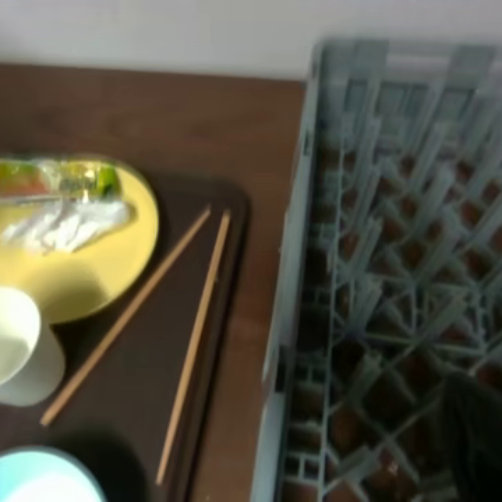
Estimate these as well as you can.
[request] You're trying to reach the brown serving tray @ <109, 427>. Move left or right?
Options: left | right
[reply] left
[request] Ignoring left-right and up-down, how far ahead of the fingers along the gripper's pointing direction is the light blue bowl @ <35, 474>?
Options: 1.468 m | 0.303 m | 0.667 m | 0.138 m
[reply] 0.138 m
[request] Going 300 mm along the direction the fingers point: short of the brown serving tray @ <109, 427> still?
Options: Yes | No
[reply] No
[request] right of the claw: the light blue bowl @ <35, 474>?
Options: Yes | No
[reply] No
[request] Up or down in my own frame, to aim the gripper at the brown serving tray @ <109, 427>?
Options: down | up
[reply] down
